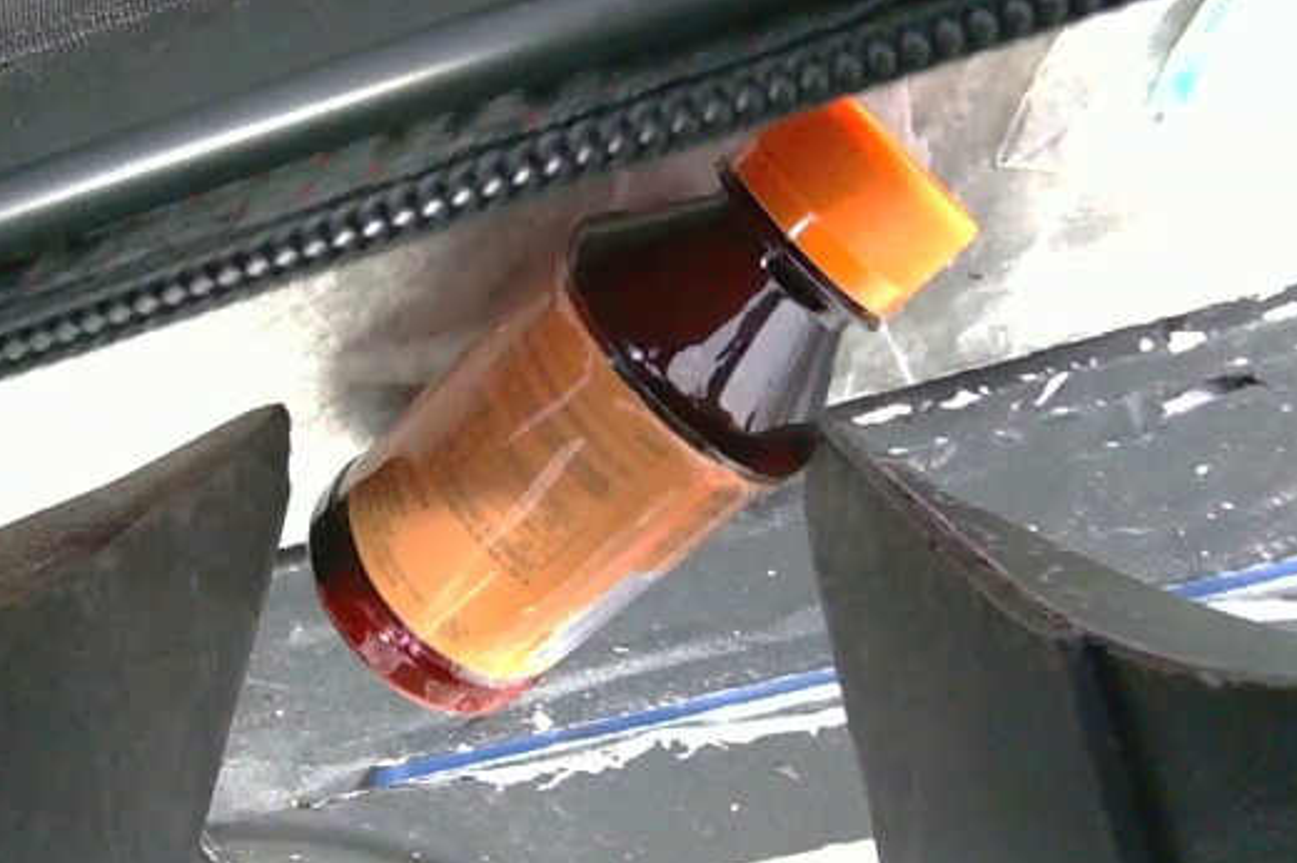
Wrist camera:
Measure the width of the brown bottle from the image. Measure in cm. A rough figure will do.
4 centimetres
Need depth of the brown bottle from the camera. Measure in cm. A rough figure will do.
12 centimetres
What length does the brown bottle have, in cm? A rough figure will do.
10 centimetres
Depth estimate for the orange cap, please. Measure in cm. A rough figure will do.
11 centimetres
